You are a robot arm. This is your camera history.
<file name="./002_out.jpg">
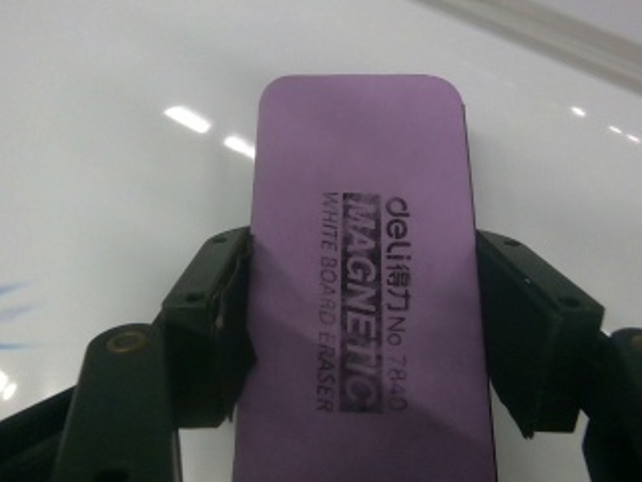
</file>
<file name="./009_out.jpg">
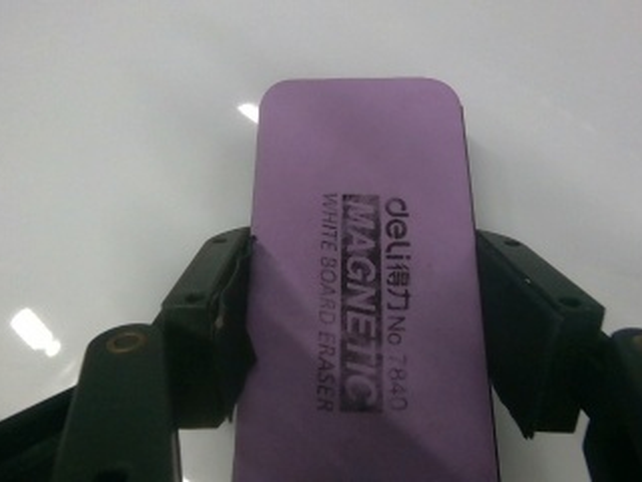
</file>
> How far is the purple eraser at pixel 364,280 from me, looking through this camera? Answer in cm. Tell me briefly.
8.3 cm from the camera.
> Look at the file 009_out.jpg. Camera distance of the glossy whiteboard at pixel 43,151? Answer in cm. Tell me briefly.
The depth is 14.0 cm.
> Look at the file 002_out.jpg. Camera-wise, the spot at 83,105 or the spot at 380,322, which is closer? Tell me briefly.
The spot at 380,322 is nearer.
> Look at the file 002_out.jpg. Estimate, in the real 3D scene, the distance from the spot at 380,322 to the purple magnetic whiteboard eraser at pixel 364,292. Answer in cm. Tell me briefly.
Close to 0.6 cm.
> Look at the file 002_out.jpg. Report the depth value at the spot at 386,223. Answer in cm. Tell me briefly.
It's roughly 8.6 cm from the lens.
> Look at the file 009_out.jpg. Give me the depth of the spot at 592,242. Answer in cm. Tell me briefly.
Around 12.6 cm.
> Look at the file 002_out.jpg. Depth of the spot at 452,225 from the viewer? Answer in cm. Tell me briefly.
About 8.6 cm from the camera.
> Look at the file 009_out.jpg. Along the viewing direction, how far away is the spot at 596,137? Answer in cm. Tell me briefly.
The depth is 13.6 cm.
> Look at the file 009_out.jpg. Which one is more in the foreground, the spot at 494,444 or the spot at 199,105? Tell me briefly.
the spot at 494,444
